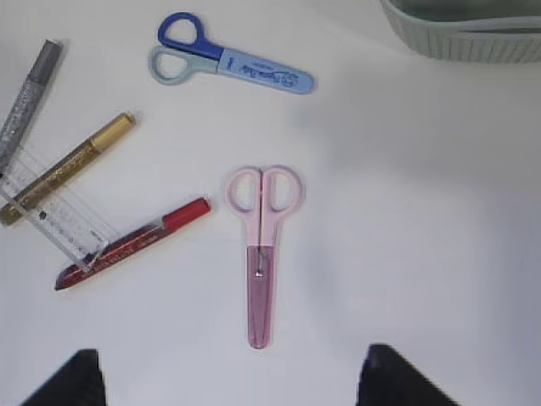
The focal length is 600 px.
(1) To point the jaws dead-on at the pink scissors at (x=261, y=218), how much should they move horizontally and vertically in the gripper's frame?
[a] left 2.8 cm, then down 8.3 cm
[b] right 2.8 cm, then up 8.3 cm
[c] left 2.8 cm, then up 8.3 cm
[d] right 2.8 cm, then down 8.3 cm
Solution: d
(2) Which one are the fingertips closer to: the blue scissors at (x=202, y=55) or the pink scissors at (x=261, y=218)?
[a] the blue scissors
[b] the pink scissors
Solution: b
